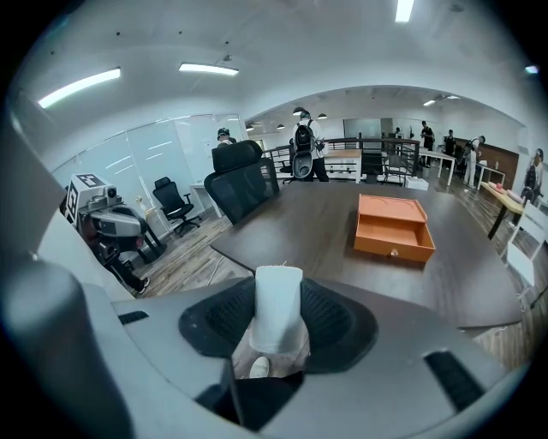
- Does the camera see the spot at pixel column 183, row 137 from a shorter distance than the spot at pixel column 250, row 113?
- yes
- camera to the spot at pixel column 327, row 106 distance pls
Measure in feet. Answer in a sentence.
- Relative to the camera, the spot at pixel column 327, row 106 sits at a depth of 12.7 feet.
- The spot at pixel column 265, row 123 is how far from the camera in feet? Answer in a sentence.
- The camera is separated from the spot at pixel column 265, row 123 by 14.0 feet.
- What distance separates the spot at pixel column 197, row 180 from the camera in feet? Answer in a sentence.
- Looking through the camera, the spot at pixel column 197, row 180 is about 9.4 feet away.
- distance from camera to the spot at pixel column 204, row 197 in feet? Answer in a sentence.
- The depth of the spot at pixel column 204, row 197 is 10.0 feet.
- Quick one: depth of the spot at pixel column 240, row 117 in feet? Answer in a sentence.
- The z-distance from the camera to the spot at pixel column 240, row 117 is 11.5 feet.
- how far away is the spot at pixel column 265, row 123 from the spot at pixel column 240, row 117
Measure in feet. Answer in a sentence.
- The direct distance between the spot at pixel column 240, row 117 and the spot at pixel column 265, row 123 works out to 3.8 feet.
